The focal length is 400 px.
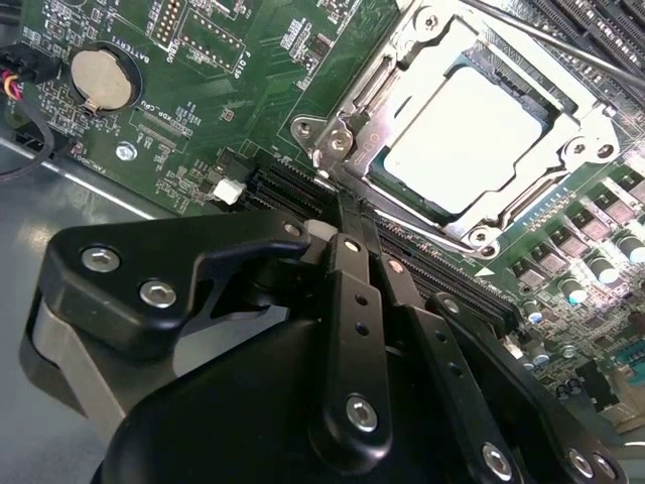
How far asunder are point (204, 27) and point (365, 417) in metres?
0.124

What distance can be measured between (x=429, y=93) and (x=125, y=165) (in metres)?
0.117

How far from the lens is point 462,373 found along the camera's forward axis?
0.084m

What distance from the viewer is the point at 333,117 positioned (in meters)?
0.137

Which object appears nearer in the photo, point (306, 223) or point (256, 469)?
point (256, 469)

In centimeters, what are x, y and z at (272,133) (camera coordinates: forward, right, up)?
(14.7, -1.8, 3.9)

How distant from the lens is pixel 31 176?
14.4 cm

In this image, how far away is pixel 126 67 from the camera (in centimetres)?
13.2

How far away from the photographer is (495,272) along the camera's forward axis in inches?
7.01

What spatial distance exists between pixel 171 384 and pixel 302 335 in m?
0.029

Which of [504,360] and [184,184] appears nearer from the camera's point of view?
[504,360]

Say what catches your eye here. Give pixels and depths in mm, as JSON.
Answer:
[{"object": "small square cpu", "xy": [463, 137], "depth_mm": 136}, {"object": "thin silvery metal cpu cover", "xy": [403, 63], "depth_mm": 125}]

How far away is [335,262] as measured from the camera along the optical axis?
0.348ft

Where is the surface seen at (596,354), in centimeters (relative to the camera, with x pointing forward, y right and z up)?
(20.6, 14.4, -6.0)

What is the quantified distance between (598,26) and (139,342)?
14.9 cm

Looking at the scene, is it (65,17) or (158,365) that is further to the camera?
(65,17)

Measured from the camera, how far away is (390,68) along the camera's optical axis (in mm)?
125

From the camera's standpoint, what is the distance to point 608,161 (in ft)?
0.476
